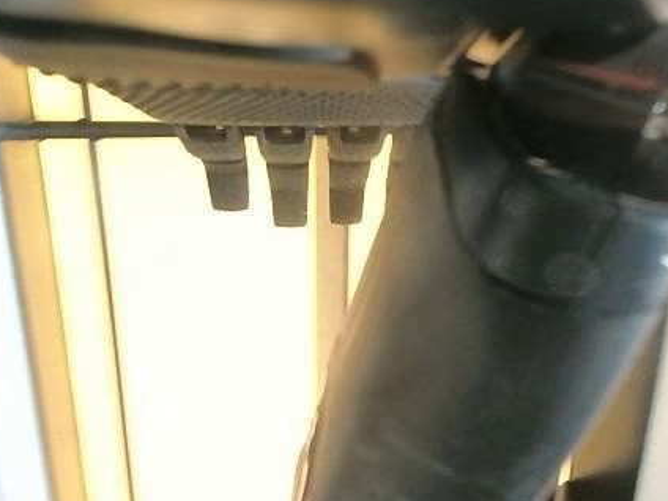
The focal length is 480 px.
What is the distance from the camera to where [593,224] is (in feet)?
0.151

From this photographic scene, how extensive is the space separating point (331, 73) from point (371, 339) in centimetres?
3.4

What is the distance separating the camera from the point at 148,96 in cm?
7.3

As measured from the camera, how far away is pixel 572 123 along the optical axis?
0.051m

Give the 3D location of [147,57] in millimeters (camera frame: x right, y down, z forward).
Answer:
(-22, -23, 58)

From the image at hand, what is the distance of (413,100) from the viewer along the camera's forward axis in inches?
3.03

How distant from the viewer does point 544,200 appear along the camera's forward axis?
1.82 inches

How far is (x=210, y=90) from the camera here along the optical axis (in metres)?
0.072

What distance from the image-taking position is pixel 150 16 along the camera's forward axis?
5.1 cm

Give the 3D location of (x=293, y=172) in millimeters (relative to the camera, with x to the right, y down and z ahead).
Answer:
(-12, -23, 140)

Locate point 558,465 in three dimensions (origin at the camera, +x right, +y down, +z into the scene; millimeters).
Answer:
(30, 29, 63)

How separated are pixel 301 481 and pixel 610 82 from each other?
0.078m

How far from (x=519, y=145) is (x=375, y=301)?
0.026 meters

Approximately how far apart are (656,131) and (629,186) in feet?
0.040

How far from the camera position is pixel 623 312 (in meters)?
0.050

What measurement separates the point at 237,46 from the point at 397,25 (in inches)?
0.70

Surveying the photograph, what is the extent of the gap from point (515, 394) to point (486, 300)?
1.3cm

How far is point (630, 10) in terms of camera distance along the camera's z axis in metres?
0.048
